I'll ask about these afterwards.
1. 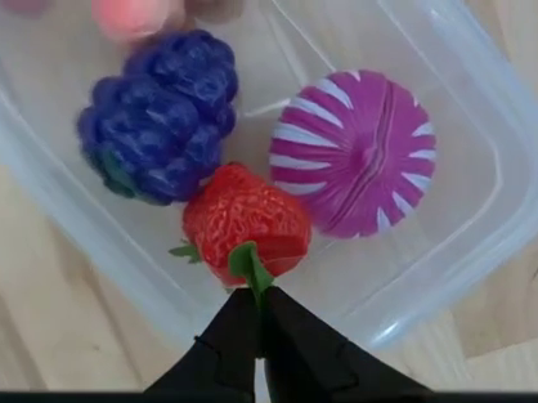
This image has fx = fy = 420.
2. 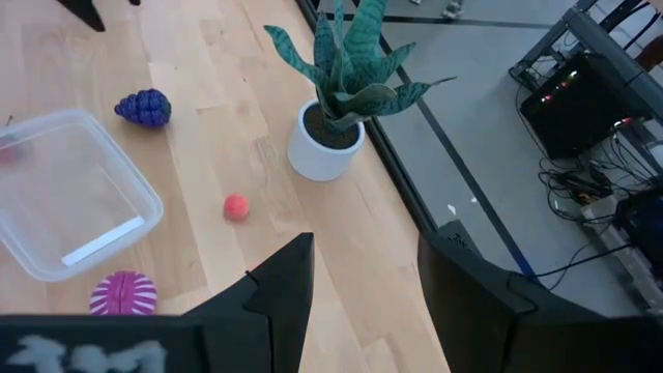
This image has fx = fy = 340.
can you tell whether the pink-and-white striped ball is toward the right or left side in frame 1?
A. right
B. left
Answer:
A
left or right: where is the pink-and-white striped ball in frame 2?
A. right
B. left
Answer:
B
